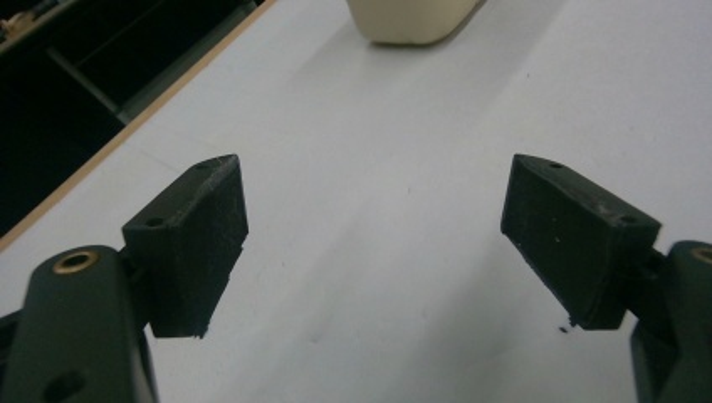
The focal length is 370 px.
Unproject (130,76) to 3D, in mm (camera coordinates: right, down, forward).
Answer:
(-895, -497, 1429)

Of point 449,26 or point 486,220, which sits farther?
point 449,26

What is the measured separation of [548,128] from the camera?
0.164m

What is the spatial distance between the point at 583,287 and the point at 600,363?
44mm

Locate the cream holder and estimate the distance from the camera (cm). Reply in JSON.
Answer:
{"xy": [412, 20], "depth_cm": 22.4}

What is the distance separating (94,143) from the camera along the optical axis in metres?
1.380

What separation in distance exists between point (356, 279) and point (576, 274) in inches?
3.61

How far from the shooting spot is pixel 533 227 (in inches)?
3.75

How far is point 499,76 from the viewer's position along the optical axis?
19.8 centimetres

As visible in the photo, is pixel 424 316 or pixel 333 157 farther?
pixel 333 157

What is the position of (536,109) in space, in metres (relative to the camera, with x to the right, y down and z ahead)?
(0.086, -0.044, 0.173)

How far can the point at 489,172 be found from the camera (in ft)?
0.533

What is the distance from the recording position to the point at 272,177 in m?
0.226

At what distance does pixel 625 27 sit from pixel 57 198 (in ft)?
1.641

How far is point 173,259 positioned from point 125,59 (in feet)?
5.514

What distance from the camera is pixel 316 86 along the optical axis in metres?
0.274

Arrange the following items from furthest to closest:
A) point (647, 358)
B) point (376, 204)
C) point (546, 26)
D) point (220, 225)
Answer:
point (546, 26) > point (376, 204) > point (220, 225) > point (647, 358)

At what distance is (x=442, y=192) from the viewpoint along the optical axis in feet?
0.545
